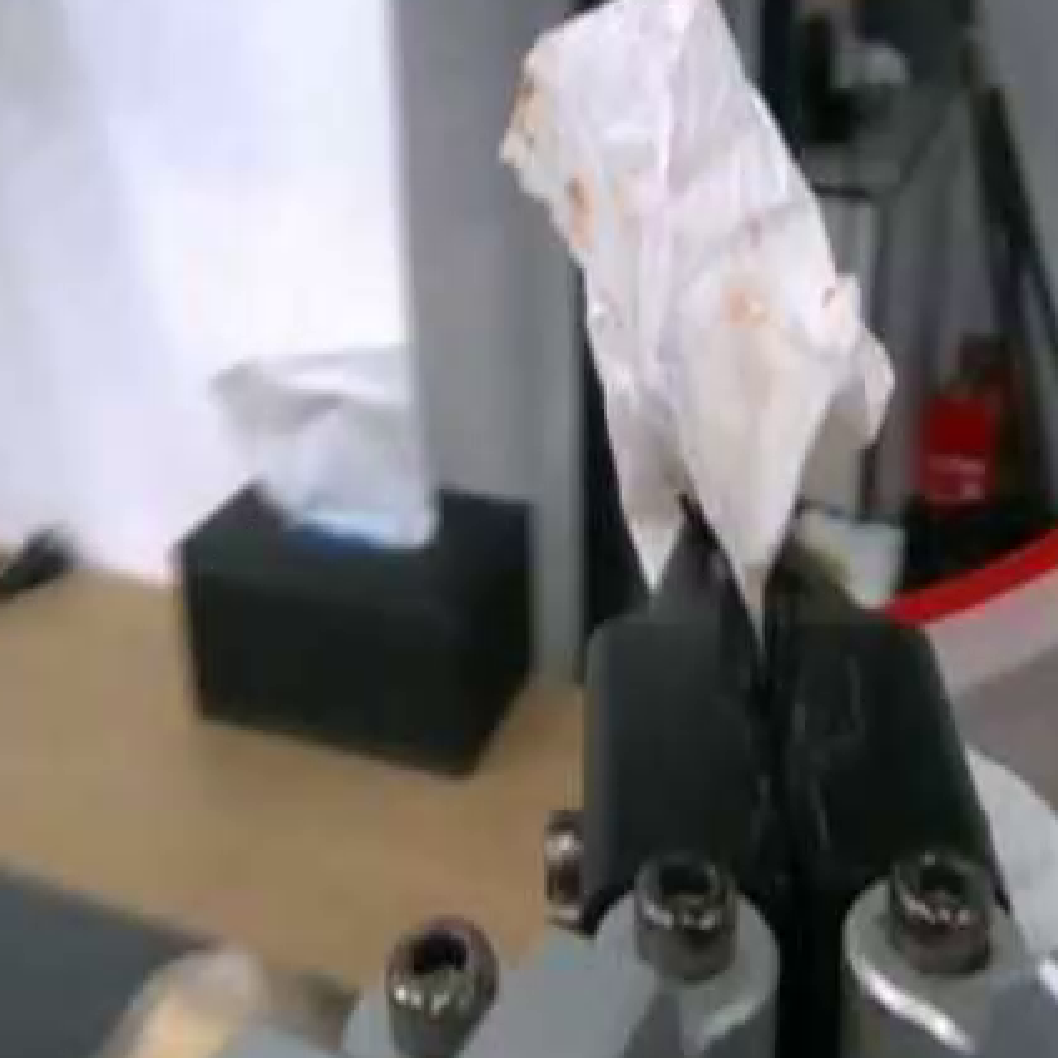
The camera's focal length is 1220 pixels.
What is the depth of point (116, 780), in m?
0.771
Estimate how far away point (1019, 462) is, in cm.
302.0
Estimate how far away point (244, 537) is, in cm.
79.9
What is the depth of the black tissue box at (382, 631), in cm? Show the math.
True size ≈ 22.3 cm
Edges: (185, 629), (529, 633)
Size in pixels = √((529 − 185)² + (633 − 629)²) = 344 px
Depth = focal length × true size / size in pixels = 1220 × 22.3 / 344 = 79.1 cm
